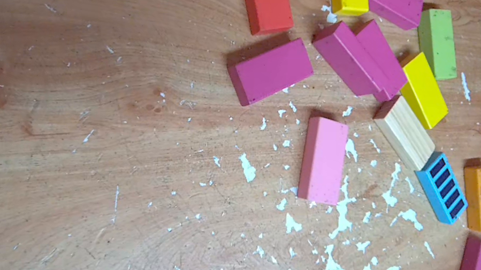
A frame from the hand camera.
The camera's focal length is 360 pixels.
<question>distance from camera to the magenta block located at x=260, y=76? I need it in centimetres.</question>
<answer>25.2 centimetres</answer>
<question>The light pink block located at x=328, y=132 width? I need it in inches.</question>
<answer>1.3 inches</answer>
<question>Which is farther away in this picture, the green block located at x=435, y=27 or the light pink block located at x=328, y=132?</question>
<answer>the green block</answer>
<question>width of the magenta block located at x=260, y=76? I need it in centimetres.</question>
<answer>2.8 centimetres</answer>
